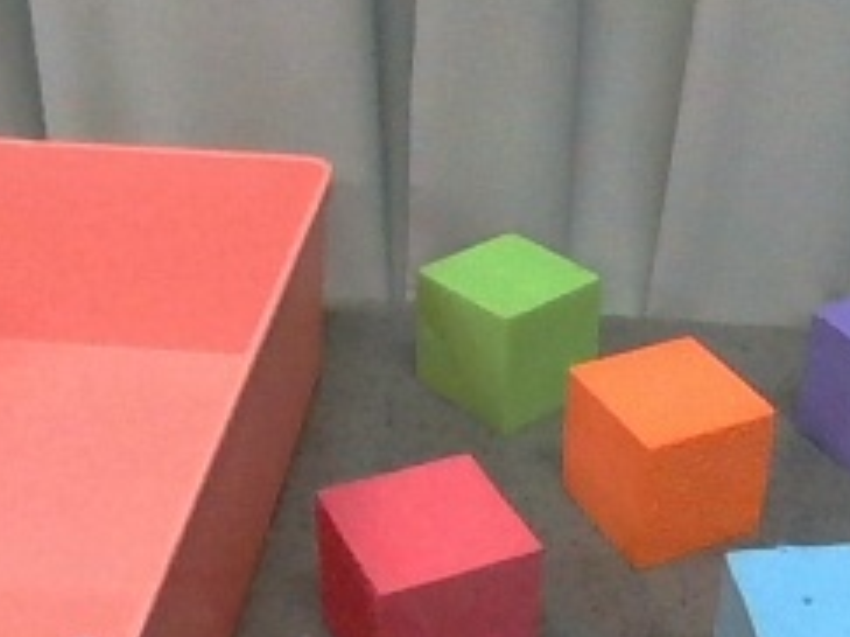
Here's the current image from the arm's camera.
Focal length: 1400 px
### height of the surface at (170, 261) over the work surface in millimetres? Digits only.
49

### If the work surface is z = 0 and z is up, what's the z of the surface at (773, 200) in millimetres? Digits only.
74

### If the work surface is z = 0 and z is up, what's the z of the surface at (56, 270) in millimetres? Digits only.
41

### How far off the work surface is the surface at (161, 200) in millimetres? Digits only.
79

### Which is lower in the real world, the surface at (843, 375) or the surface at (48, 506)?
surface at (48, 506)

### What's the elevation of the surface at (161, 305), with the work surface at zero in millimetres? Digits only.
26

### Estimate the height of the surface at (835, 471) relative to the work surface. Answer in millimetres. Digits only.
0

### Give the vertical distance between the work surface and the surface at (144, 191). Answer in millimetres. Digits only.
83

